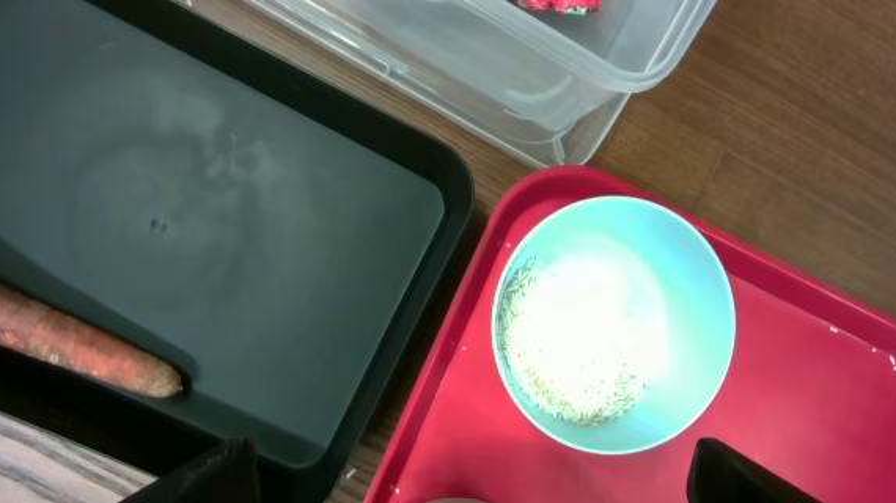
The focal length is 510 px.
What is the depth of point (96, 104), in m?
0.246
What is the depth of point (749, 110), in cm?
29.9
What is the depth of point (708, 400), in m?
0.245
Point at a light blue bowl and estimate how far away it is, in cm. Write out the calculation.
Position in the image: (621, 228)
Edge pixels: (613, 197), (613, 453)
Size in the image = 453 - 197 = 256 px
True size ≈ 12.3 cm
Depth = focal length × true size / size in the image = 510 × 12.3 / 256 = 24.5 cm
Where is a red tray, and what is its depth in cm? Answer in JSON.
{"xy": [844, 406], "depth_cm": 30.4}
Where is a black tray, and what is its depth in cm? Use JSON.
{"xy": [233, 222], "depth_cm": 25.5}
